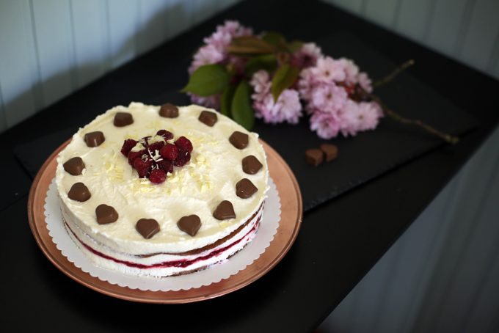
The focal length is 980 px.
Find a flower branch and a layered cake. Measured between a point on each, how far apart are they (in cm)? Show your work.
Flower branch: at (288, 83), depth ≈ 136.7 cm
Layered cake: at (161, 189), depth ≈ 115.6 cm
Offset in the image plane ≈ 21.2 cm
Depth offset = 136.7 - 115.6 = 21.1 cm
Distance = √(offset in the image plane² + depth offset²) = √(21.2² + 21.1²) = 29.9 cm
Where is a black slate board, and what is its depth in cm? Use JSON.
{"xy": [351, 150], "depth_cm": 140.6}
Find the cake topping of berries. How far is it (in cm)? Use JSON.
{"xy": [157, 155], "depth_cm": 115.6}
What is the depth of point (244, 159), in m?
1.210
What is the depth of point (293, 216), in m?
1.218
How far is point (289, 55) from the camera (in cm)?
143.5
